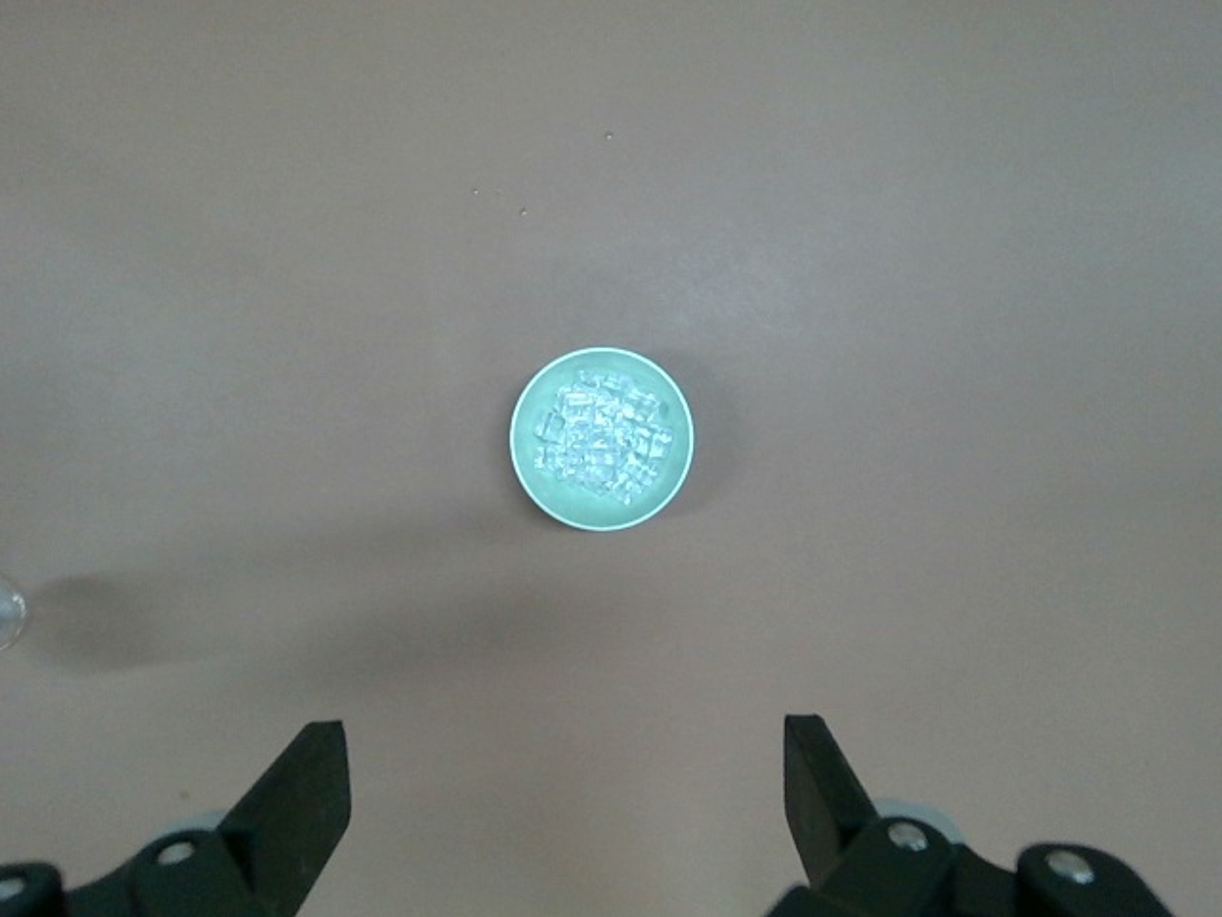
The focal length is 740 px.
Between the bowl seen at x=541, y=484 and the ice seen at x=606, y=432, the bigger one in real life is the bowl.
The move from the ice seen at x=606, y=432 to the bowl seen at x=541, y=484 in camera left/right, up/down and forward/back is 5.0cm left, 4.0cm down and 0.7cm back.
